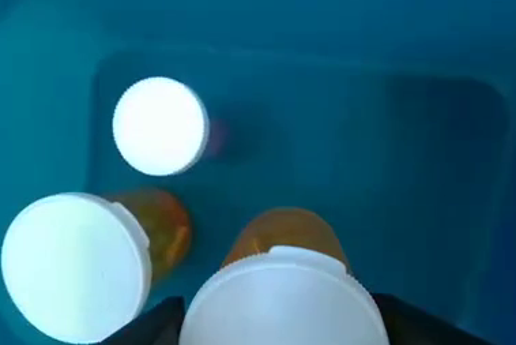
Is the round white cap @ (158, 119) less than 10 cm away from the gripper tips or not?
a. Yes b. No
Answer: a. Yes
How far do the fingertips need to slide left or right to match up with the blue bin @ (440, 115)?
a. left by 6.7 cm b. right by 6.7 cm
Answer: b. right by 6.7 cm
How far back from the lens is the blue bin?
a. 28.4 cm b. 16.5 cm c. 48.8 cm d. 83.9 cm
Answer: b. 16.5 cm
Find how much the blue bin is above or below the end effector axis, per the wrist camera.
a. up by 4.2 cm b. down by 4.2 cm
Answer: a. up by 4.2 cm
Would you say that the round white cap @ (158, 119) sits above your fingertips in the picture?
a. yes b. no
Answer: a. yes
